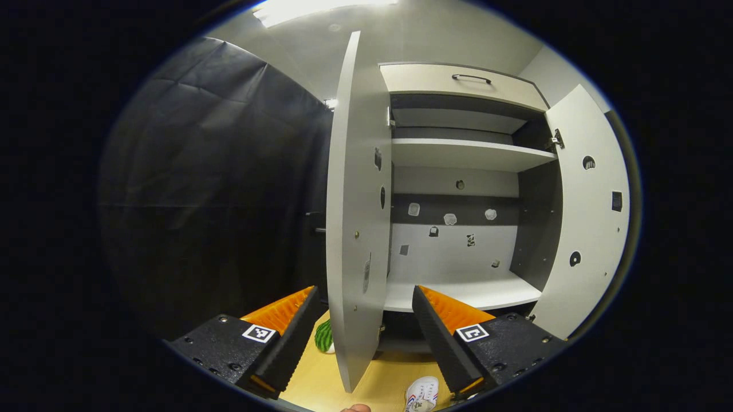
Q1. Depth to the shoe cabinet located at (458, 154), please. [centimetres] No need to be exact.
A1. 39 centimetres

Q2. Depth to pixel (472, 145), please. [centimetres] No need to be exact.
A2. 31 centimetres

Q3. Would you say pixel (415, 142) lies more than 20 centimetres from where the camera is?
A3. yes

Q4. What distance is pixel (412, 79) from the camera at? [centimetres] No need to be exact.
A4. 35 centimetres

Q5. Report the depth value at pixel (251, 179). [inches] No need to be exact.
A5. 20 inches

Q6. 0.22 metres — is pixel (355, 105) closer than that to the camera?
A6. yes

